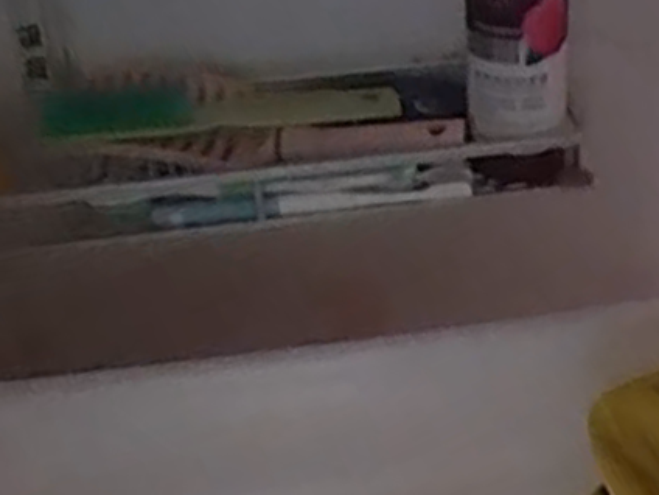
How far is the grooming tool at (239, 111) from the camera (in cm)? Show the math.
Opposite edges: (39, 116), (400, 104)
Real size parallel to the image plane ≈ 21.3 cm
Apparent size = sqrt((400 - 39)^2 + (116 - 104)^2) = 361 px
Focal length ≈ 1100 px
Distance = focal length * real size / apparent size = 1100 * 21.3 / 361 = 64.9 cm
